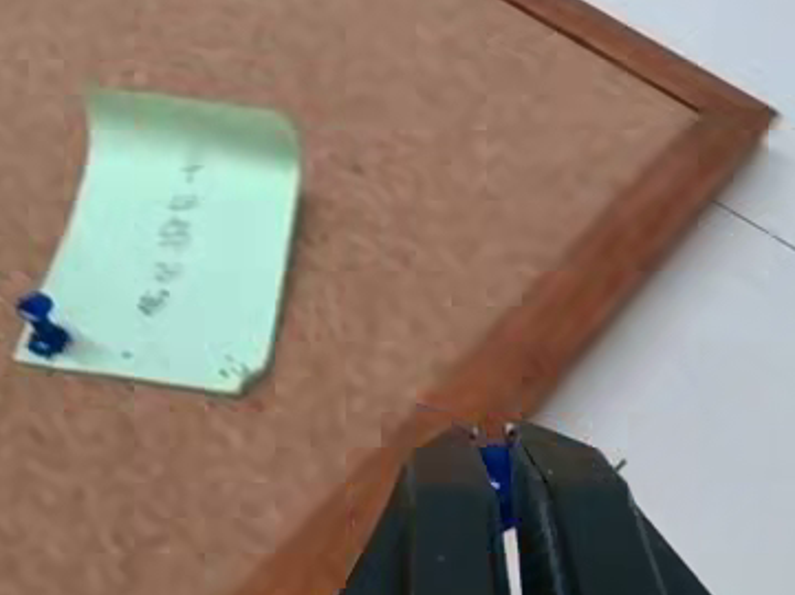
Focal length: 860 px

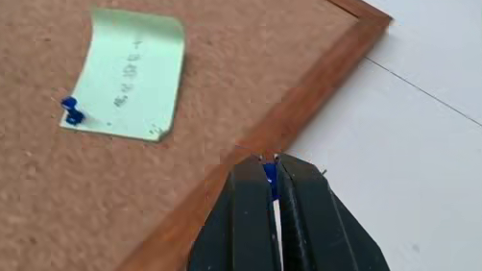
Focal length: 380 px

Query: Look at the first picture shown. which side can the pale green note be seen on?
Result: left
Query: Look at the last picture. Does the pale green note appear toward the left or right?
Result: left
